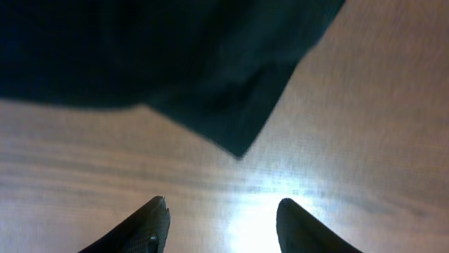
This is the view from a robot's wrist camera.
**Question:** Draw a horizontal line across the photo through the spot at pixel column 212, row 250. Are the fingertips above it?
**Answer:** yes

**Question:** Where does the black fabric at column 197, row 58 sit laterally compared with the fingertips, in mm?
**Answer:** left by 17

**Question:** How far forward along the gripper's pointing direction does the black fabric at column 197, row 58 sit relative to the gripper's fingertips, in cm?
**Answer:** 8.5

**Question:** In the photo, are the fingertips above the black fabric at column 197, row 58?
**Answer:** no

